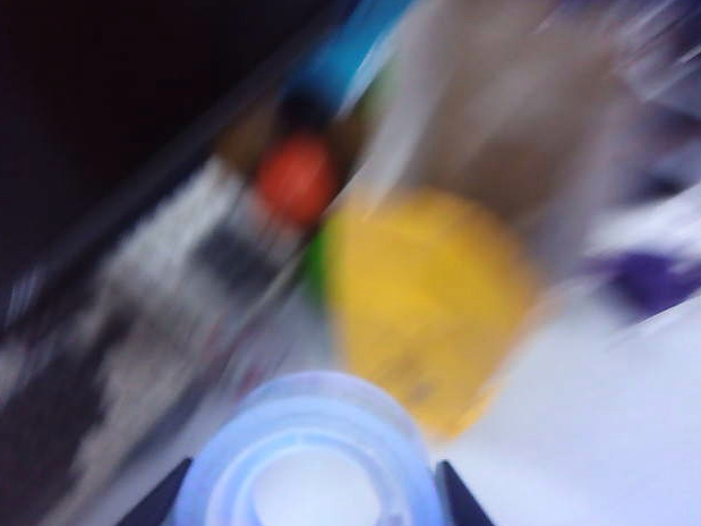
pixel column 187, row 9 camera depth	30.3 cm.
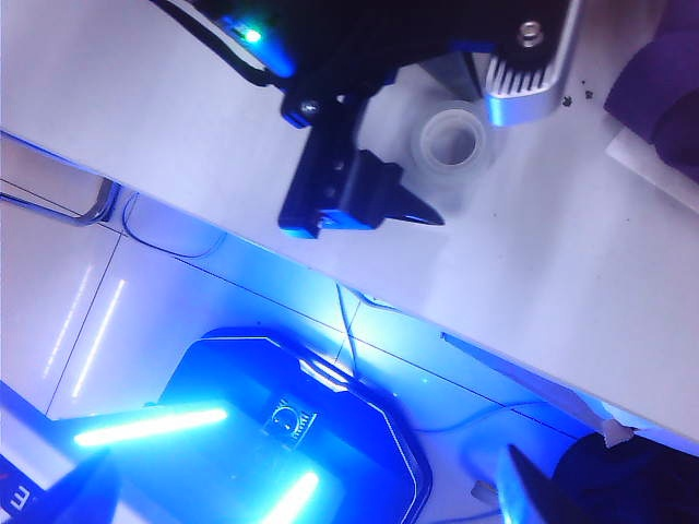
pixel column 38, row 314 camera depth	121.5 cm.
